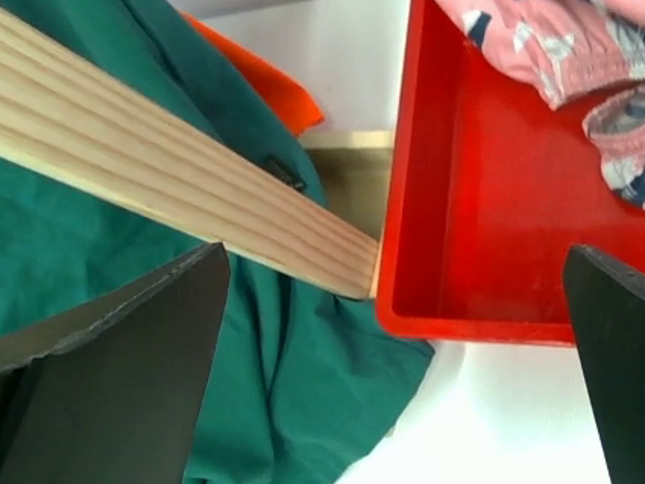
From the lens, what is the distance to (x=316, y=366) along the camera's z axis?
0.421m

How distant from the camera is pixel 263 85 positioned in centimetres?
43.0

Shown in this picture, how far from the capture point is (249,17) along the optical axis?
679mm

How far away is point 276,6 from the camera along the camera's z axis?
65.7 centimetres

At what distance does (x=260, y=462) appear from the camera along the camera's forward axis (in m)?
0.433

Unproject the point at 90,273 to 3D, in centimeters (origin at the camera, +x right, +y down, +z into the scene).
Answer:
(-14.3, 1.9, 38.4)

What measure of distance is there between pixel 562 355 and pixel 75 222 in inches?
13.11

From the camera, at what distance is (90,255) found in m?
0.381

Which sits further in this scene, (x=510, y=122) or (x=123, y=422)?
(x=510, y=122)

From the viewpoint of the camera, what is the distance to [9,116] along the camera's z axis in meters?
0.216

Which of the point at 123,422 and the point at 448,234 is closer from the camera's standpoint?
the point at 123,422

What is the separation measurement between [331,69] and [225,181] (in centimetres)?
32.8

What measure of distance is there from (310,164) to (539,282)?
7.54 inches

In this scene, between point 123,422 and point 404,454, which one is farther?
point 404,454

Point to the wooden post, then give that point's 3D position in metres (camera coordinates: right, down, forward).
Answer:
[131, 149], at (-0.079, -0.039, 0.254)

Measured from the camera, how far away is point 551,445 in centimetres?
39.1

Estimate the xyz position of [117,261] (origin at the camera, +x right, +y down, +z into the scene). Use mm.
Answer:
(-130, 12, 396)

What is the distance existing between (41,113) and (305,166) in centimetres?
16.6
